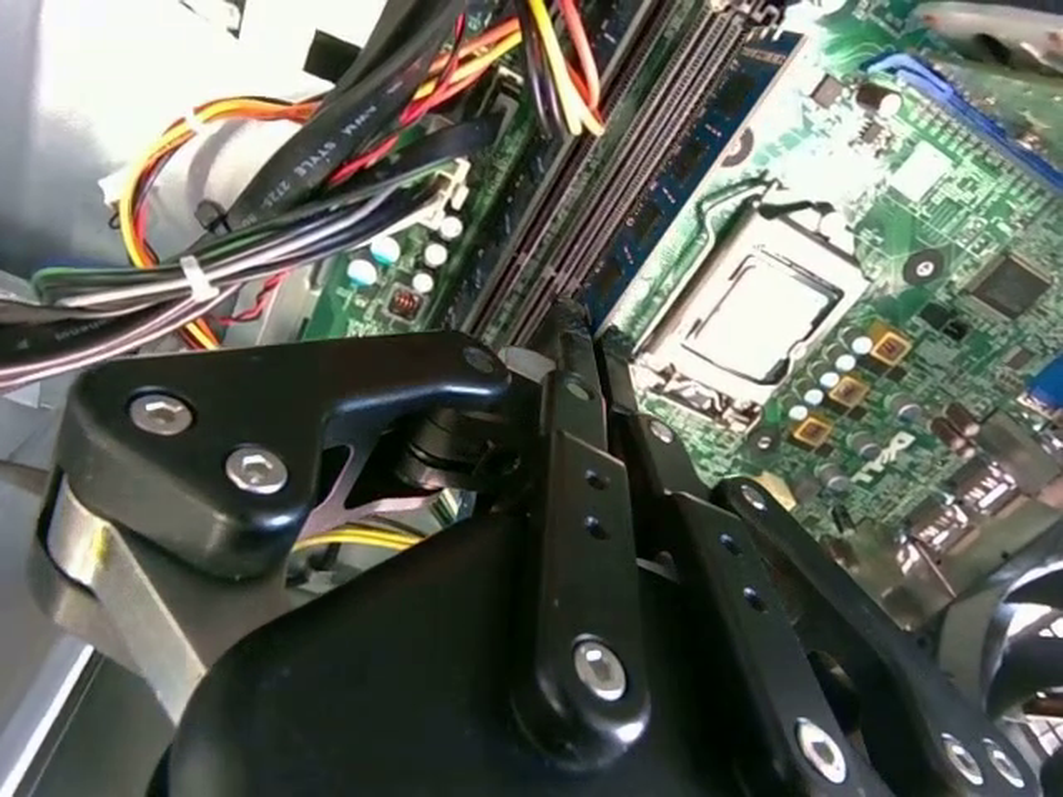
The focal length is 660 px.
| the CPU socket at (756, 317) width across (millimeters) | 59 |
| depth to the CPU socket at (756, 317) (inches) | 8 |
